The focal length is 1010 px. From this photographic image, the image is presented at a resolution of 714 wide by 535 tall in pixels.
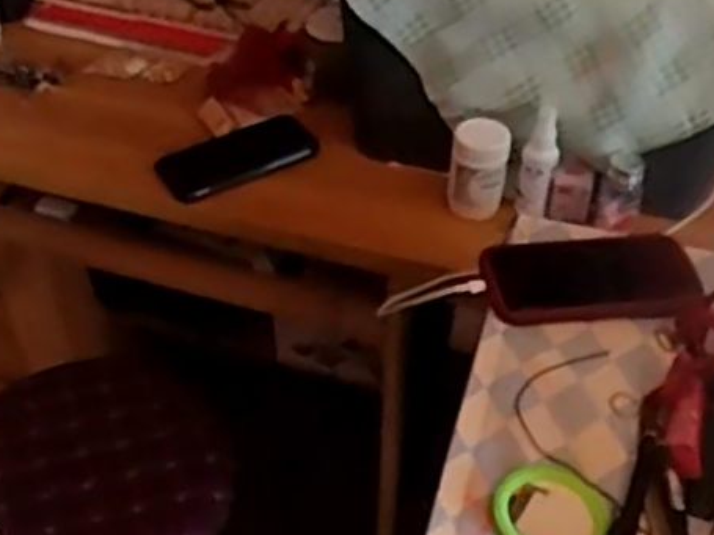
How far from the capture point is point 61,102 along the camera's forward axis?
4.060 feet

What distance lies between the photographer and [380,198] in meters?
1.057

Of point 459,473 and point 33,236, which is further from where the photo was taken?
point 33,236

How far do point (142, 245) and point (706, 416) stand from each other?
2.349 feet

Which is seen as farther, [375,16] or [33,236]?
[33,236]

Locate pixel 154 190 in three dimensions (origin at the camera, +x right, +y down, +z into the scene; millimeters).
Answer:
(-220, -84, 1095)

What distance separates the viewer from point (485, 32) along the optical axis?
3.144 feet

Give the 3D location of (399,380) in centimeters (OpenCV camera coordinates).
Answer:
(5.0, 13.3, 119.6)

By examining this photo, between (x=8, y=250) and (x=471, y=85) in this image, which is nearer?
(x=471, y=85)

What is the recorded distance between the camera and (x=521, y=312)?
747 mm

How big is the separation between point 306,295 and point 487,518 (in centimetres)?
58.0

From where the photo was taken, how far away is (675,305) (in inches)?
29.65

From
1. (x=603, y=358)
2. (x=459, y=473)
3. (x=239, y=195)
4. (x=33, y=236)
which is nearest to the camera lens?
(x=459, y=473)

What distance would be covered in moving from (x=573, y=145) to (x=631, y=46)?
0.113 m

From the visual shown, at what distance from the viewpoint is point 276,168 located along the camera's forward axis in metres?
1.087

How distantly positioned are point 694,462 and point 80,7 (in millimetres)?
1116

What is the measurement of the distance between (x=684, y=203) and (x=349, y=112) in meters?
0.397

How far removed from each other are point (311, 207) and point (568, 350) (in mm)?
399

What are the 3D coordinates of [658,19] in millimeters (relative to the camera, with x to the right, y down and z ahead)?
(258, -212, 887)

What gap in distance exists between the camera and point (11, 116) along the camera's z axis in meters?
1.202

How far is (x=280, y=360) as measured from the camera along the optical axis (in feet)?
4.872

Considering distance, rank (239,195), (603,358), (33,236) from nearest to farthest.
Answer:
(603,358)
(239,195)
(33,236)

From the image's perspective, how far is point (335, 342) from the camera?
1420 millimetres
